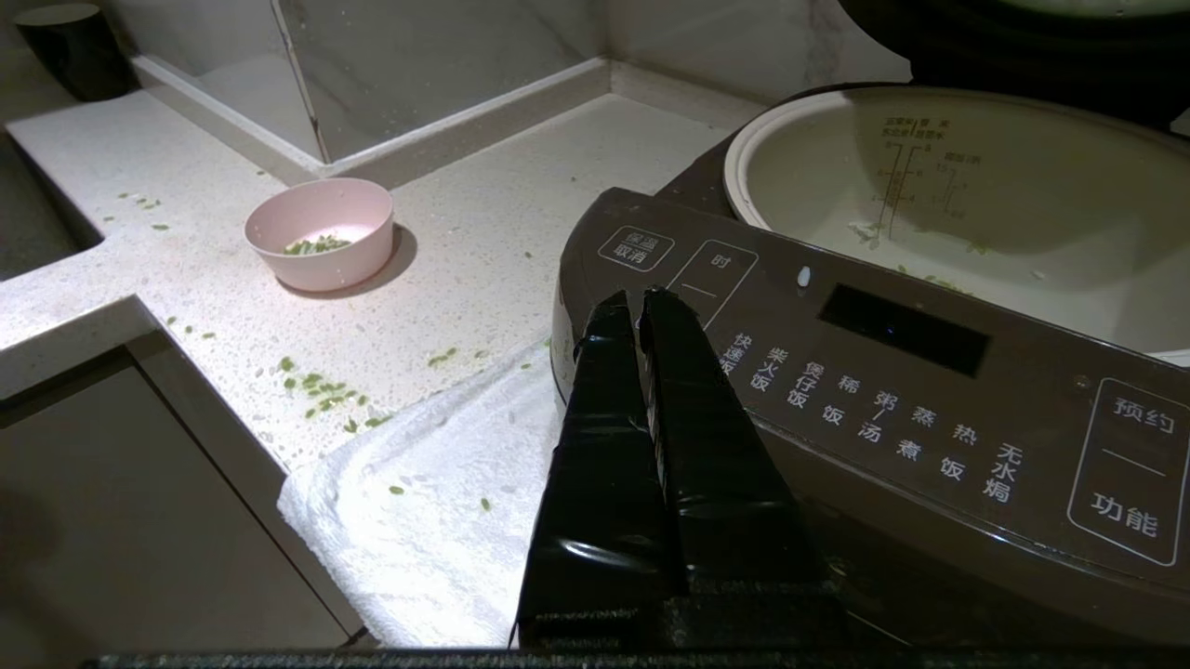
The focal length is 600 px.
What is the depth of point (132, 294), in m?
0.498
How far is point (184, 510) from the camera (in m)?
0.649
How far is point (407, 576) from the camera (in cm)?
31.5
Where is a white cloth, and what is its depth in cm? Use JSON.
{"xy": [419, 554], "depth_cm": 32.3}
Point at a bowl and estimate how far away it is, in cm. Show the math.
Pixel: (340, 207)
Edge pixels: (244, 235), (392, 235)
Apparent span = 392 - 244 = 148 px
Real span: about 12.2 cm
Depth = focal length * real span / apparent span = 600 * 12.2 / 148 = 49.5 cm
